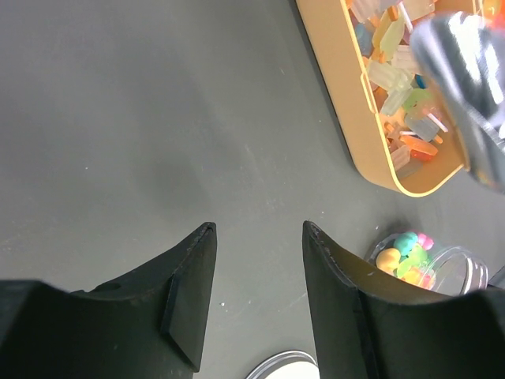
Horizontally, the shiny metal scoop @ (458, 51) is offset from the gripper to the right.
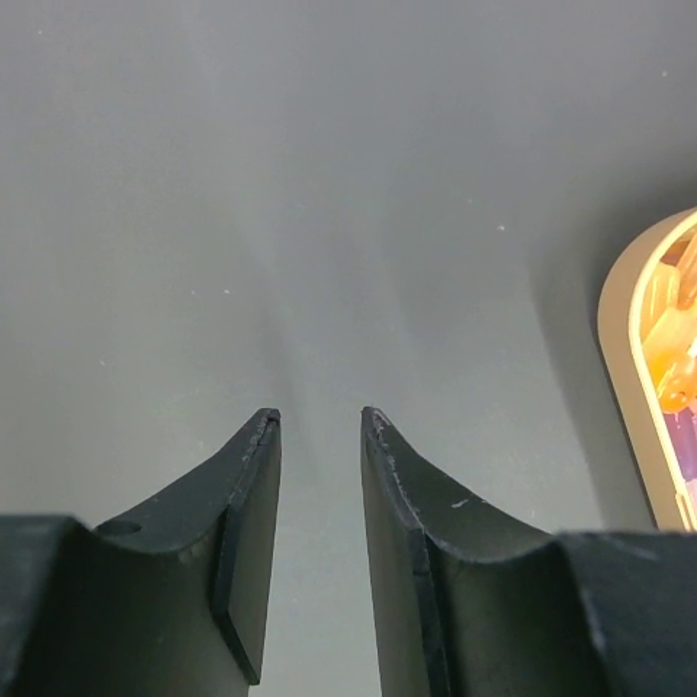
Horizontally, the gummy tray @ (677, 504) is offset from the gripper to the right.
